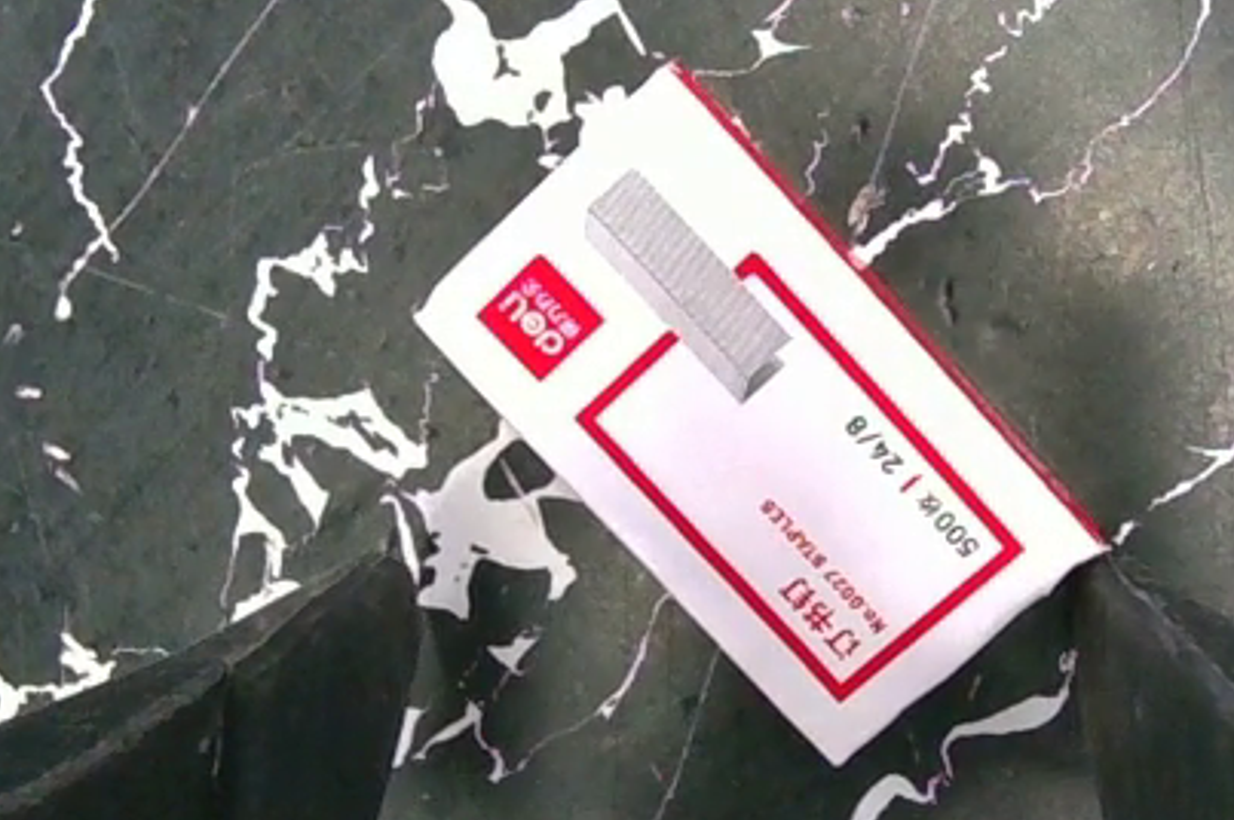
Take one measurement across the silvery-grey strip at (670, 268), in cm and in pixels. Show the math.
True size ≈ 2.6 cm
Edge pixels: (601, 193), (770, 375)
Size in pixels = sqrt((770 - 601)^2 + (375 - 193)^2) = 248 px
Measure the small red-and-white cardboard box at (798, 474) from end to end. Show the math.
True size ≈ 6.9 cm
Edge pixels: (543, 186), (963, 660)
Size in pixels = sqrt((963 - 543)^2 + (660 - 186)^2) = 633 px
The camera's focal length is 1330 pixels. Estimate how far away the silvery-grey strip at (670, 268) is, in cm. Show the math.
Depth = focal length * true size / size in pixels = 1330 * 2.6 / 248 = 13.9 cm
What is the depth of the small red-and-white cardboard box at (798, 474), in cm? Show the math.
Depth = focal length * true size / size in pixels = 1330 * 6.9 / 633 = 14.5 cm
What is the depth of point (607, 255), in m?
0.14
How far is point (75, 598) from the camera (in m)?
0.16
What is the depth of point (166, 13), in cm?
15.0
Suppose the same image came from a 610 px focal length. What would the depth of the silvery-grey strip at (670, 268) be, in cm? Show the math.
Depth = focal length * true size / size in pixels = 610 * 2.6 / 248 = 6.4 cm
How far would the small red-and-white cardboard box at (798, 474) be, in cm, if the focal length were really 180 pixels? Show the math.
Depth = focal length * true size / size in pixels = 180 * 6.9 / 633 = 2.0 cm
